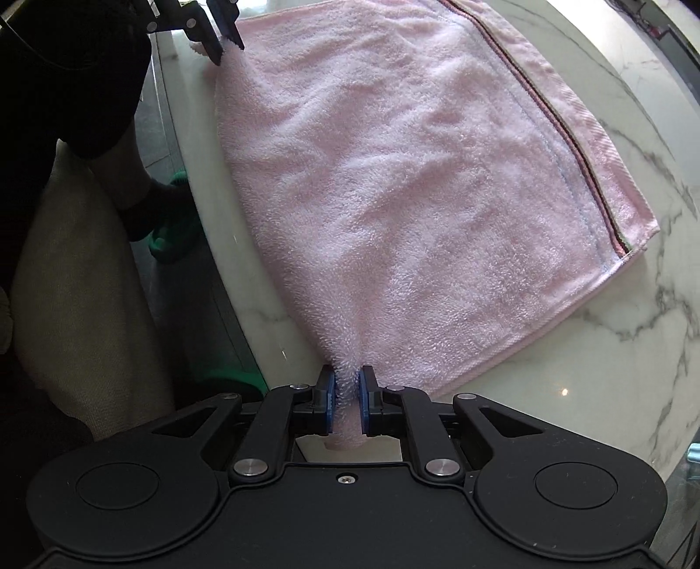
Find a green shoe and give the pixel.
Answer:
[174,218]

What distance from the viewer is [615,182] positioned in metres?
0.177

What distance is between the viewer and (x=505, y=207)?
0.146 m

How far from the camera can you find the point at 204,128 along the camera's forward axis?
6.65 inches

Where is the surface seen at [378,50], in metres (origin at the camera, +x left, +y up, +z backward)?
(-0.017, 0.143, -0.153)

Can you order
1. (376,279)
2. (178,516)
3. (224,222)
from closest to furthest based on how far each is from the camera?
(178,516)
(376,279)
(224,222)

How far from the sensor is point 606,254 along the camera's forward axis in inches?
6.68

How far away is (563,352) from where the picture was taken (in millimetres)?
160

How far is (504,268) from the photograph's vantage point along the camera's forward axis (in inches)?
5.55

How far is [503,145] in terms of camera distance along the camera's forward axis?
0.152m

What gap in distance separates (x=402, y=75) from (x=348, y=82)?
0.110ft

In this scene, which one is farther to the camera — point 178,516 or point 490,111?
point 490,111

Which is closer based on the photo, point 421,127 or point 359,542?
point 359,542

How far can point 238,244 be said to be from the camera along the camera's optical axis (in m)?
0.163

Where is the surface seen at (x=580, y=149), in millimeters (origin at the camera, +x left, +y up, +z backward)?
(-169, 106, -178)

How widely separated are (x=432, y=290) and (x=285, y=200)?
7.4 cm

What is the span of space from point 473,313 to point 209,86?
0.214 meters

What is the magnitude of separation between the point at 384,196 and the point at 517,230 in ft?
0.228
